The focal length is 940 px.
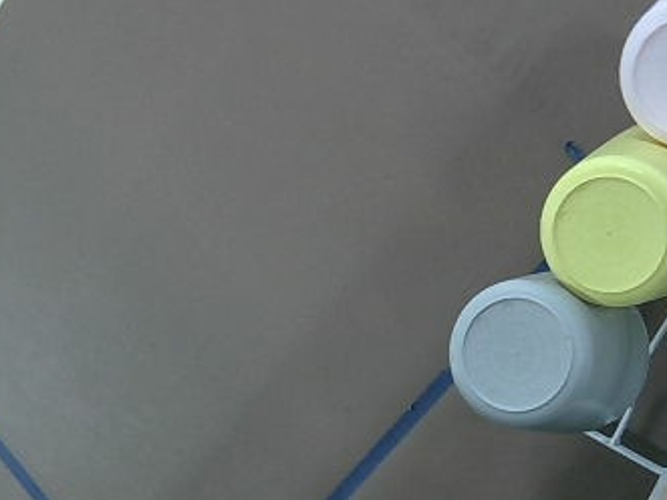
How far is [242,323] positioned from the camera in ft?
1.91

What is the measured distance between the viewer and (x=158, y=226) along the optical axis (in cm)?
61.0

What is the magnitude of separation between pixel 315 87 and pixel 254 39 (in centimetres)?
5.2

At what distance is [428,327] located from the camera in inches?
21.19

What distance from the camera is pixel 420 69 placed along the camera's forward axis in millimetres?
555

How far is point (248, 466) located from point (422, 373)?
0.12 metres

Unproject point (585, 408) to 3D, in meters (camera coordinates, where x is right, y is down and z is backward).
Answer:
(0.100, 0.063, -0.363)

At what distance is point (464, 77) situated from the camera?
1.787 ft

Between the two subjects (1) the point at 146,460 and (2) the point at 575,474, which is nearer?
(2) the point at 575,474

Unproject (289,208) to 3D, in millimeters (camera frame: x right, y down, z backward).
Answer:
(-27, -25, -577)

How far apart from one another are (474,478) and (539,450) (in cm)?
4.1

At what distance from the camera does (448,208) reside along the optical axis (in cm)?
54.1

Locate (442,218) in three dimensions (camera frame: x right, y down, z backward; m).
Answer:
(0.063, -0.018, -0.541)

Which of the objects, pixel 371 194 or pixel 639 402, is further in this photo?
pixel 371 194

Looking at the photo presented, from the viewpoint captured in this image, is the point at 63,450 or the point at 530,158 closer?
the point at 530,158

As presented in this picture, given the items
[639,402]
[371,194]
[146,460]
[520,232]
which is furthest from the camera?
[146,460]

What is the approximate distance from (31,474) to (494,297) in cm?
39.5

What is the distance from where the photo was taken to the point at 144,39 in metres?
0.62

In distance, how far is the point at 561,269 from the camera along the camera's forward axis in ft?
1.21

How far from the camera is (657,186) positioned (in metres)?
0.35

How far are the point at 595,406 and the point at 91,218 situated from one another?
380 millimetres

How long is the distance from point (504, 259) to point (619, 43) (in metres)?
0.13

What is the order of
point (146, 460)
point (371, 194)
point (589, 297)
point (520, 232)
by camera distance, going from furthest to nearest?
point (146, 460) → point (371, 194) → point (520, 232) → point (589, 297)
